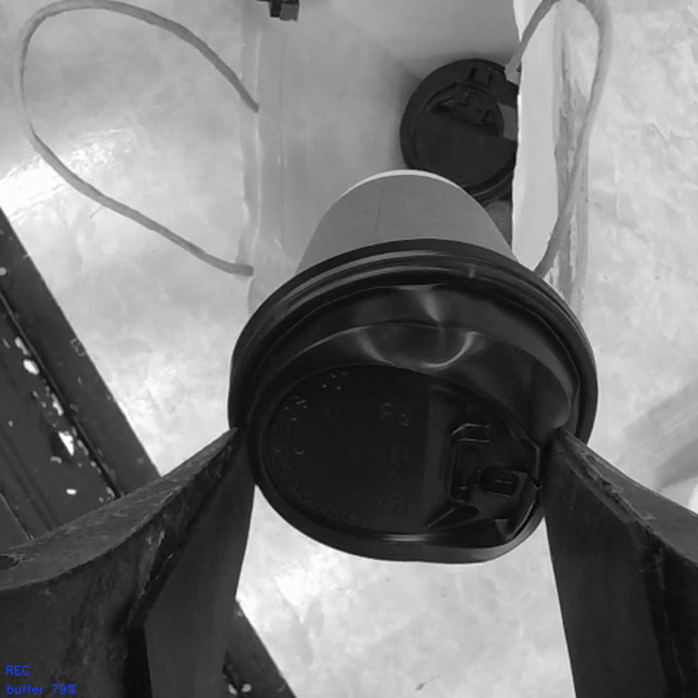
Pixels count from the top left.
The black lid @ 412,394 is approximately 8.3 centimetres in width.
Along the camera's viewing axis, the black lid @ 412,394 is 13.1 centimetres out.
